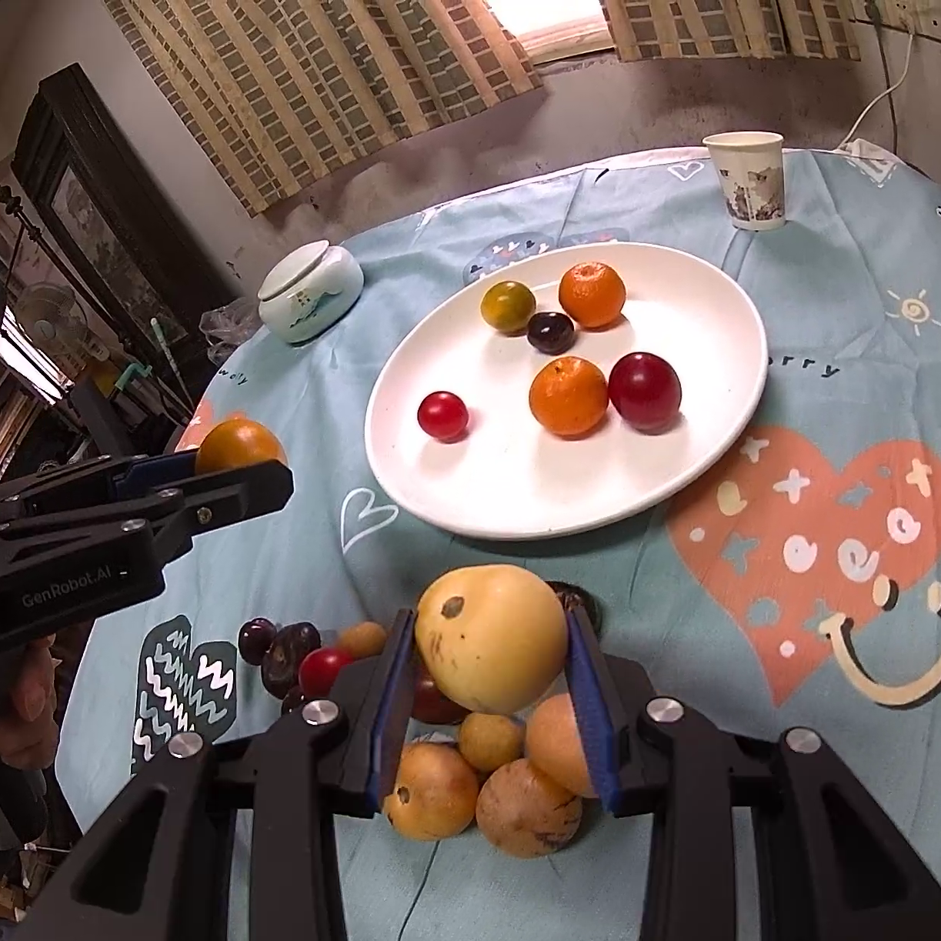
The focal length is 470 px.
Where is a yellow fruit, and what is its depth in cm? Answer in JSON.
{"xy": [490, 626], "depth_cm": 9.9}
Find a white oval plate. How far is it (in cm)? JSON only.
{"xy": [511, 481], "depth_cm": 26.2}
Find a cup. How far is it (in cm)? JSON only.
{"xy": [746, 161], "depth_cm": 26.0}
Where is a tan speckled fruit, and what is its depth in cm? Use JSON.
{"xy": [524, 814], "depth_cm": 14.3}
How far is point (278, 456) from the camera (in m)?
0.16
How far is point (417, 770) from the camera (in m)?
0.17
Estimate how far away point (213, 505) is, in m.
0.13
